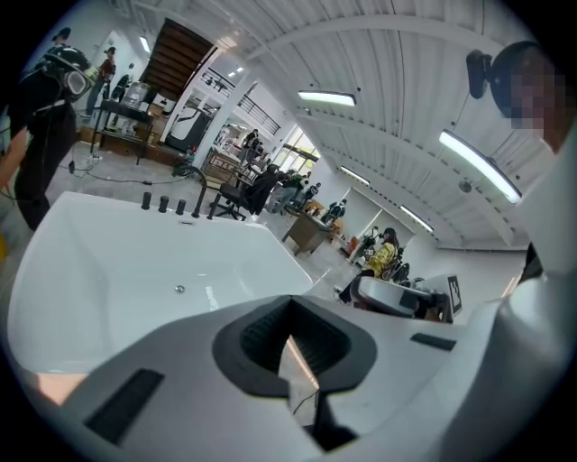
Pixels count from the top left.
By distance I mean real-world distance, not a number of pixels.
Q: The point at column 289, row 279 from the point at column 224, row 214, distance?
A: about 1.45 metres
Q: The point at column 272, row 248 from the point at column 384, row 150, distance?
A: about 3.32 metres
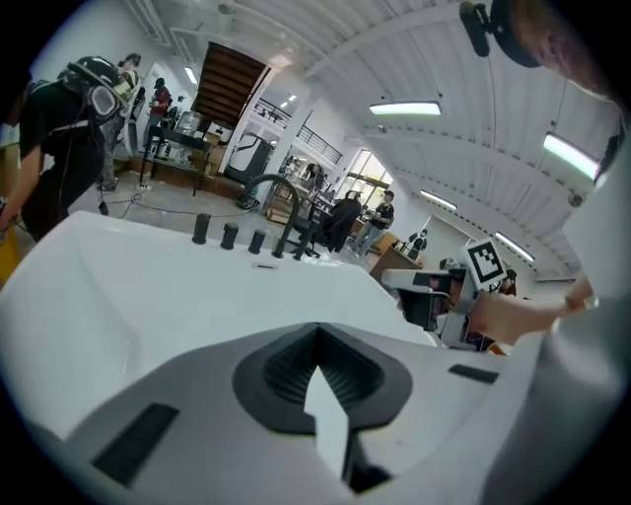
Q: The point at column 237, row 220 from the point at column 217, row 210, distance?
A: about 0.32 metres
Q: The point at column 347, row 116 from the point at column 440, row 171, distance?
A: about 2.49 metres
